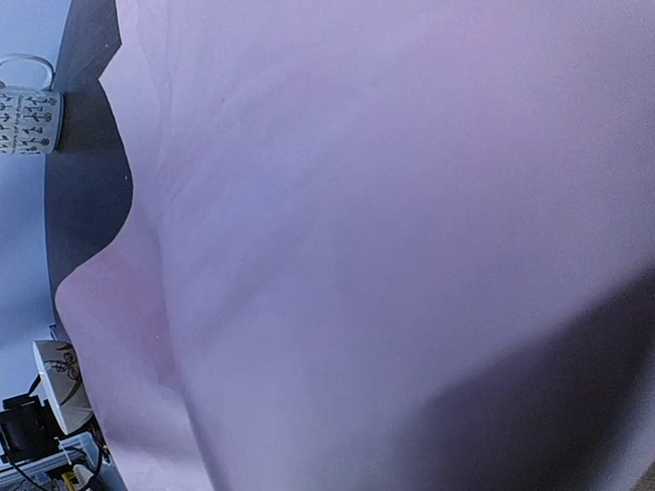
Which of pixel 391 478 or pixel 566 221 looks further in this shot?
pixel 391 478

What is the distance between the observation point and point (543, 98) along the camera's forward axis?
0.078 m

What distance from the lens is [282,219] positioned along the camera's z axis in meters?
0.132

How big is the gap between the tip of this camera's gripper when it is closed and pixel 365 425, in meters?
0.026

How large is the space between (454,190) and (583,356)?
0.202 ft

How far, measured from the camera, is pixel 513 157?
8.6cm

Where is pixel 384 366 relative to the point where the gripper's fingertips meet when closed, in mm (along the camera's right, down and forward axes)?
(15, -14, 17)

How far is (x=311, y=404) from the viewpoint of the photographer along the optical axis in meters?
0.124

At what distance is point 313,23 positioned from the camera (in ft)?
0.392

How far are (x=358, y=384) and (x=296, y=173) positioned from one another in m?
0.080

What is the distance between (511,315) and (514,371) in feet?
0.057

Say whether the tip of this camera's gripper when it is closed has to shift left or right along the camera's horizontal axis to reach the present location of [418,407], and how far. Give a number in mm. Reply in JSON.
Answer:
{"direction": "right", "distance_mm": 26}

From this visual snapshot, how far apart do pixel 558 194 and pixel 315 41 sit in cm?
10.3

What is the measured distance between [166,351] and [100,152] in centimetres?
19.2

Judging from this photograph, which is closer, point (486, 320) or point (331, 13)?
point (486, 320)

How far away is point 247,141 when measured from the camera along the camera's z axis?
0.464 ft

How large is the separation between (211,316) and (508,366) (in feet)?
0.398

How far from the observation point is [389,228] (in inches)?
4.28

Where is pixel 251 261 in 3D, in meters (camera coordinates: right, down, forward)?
(-0.033, 0.007, 0.139)

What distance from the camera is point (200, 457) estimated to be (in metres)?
0.145

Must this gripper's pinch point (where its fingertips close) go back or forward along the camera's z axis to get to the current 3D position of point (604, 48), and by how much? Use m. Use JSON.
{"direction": "back", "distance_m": 0.027}

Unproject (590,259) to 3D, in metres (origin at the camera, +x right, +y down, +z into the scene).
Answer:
(0.068, 0.004, 0.074)

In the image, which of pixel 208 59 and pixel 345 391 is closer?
pixel 345 391

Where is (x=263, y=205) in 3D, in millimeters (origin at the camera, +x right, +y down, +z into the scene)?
(-28, -15, 137)

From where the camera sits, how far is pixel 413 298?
0.342 feet

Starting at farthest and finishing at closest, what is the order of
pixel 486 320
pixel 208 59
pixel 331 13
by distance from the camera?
1. pixel 208 59
2. pixel 331 13
3. pixel 486 320

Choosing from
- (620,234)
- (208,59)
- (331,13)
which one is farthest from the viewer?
(208,59)
